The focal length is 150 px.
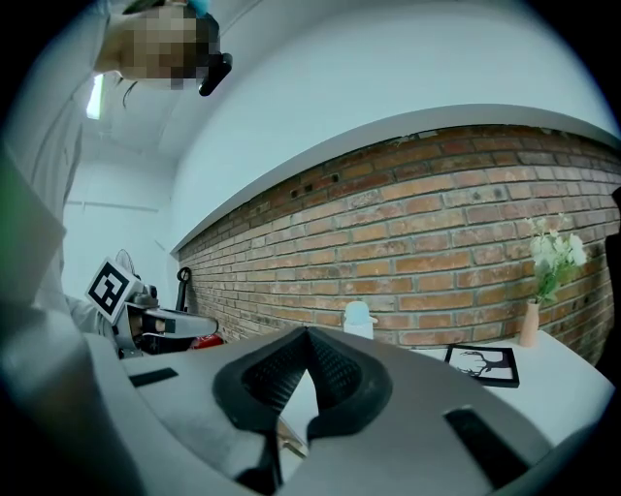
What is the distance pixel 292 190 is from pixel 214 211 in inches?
20.18

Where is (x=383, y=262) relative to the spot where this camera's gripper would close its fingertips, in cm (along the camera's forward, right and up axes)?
(31.8, 23.1, 1.7)

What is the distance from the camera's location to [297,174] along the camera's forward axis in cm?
61.0

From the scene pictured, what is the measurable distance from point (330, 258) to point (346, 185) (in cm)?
26.9

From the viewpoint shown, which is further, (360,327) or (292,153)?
(292,153)

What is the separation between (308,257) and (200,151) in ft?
4.661

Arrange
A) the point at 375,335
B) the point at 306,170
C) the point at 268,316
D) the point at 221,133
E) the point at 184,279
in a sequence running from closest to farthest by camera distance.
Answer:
the point at 375,335
the point at 306,170
the point at 268,316
the point at 221,133
the point at 184,279

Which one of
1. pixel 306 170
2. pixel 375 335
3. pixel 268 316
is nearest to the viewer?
pixel 375 335

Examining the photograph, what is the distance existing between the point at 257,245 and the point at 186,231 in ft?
2.904

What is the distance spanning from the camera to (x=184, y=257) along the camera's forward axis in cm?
156.0

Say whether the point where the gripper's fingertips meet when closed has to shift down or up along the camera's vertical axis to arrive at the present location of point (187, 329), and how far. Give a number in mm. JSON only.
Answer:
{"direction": "down", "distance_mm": 54}

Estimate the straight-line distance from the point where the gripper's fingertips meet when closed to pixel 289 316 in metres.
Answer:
0.566

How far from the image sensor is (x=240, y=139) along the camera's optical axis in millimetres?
617

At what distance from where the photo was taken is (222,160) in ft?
2.312

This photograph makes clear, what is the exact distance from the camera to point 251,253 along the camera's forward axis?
76.1 cm

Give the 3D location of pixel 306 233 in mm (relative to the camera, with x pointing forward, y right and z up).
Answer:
(578, -20, 65)

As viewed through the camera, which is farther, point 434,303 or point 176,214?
point 176,214

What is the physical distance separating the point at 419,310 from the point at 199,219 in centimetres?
128.1

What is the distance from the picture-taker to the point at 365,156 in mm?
454

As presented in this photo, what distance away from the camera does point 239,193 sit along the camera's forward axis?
62.3cm

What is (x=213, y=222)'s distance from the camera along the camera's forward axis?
3.115 feet

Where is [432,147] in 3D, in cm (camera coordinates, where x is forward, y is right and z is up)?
(33.4, 39.1, 33.2)

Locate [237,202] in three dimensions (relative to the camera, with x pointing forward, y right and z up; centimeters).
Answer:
(72.1, -39.7, 25.6)

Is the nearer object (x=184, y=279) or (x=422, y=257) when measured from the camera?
(x=422, y=257)

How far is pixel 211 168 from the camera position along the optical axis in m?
0.797

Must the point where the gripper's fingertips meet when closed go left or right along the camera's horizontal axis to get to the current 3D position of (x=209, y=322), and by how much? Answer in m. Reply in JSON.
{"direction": "left", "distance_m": 0.142}

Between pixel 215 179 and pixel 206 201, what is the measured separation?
0.170 metres
